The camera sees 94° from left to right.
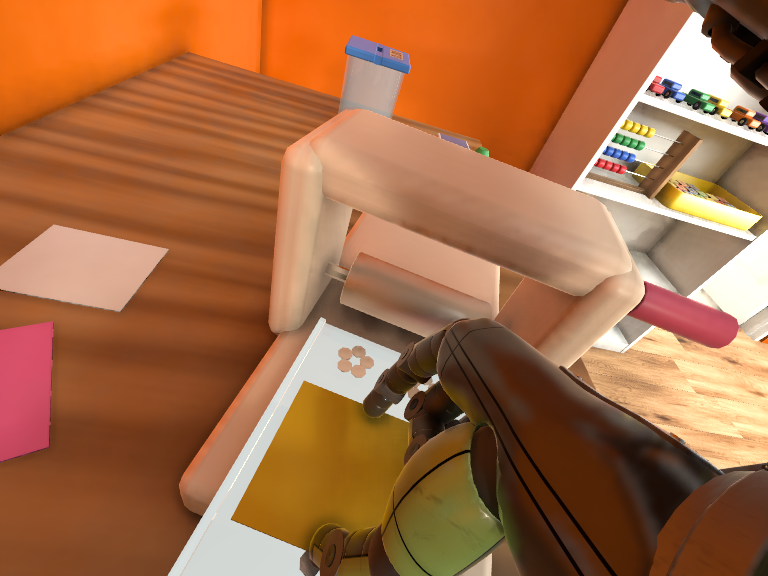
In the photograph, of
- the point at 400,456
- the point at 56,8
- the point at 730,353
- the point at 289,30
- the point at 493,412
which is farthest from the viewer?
the point at 730,353

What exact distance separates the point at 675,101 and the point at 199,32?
1.232 metres

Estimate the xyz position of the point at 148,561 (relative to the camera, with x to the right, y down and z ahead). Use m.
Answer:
(-0.112, 0.130, 0.169)

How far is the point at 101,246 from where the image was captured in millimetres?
294

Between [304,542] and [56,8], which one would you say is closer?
[304,542]

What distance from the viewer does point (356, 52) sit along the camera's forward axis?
54.3 centimetres

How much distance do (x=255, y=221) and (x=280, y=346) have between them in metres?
0.190

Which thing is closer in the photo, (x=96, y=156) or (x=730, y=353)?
(x=96, y=156)

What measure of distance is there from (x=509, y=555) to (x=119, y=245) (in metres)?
0.366

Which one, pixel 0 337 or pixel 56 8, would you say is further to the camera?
pixel 56 8

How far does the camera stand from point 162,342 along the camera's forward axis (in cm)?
24.9

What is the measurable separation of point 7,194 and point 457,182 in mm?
387

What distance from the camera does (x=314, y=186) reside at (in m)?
0.171

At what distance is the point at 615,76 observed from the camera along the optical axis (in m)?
1.002

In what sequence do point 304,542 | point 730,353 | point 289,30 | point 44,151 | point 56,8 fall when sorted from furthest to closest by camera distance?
point 730,353 > point 289,30 > point 56,8 > point 44,151 > point 304,542

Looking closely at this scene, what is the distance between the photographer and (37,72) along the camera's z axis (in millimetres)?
392

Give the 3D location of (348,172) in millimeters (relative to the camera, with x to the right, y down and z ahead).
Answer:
(-17, -54, 166)

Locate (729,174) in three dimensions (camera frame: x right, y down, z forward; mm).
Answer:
(1286, -423, 1326)

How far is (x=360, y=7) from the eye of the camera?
106.0cm

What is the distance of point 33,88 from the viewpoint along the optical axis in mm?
391

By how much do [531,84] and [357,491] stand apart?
1373 millimetres

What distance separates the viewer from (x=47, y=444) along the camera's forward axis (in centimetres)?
19.0

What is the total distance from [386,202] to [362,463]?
134mm
